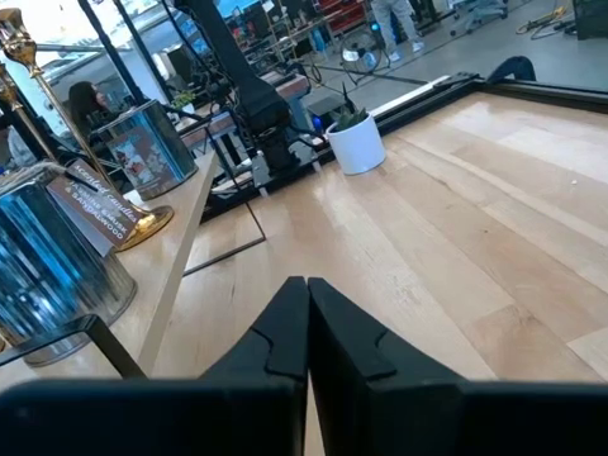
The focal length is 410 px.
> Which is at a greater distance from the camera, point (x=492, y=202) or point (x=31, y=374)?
point (x=492, y=202)
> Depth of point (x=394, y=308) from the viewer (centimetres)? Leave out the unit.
36.5
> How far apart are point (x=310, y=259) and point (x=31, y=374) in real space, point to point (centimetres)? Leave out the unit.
32.5
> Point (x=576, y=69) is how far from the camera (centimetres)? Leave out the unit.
288.7
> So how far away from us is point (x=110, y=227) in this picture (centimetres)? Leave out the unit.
22.7
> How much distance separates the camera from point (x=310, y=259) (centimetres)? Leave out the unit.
49.4
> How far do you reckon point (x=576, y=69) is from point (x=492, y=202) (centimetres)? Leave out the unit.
311.9
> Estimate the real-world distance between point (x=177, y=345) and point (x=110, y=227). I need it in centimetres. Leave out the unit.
26.3
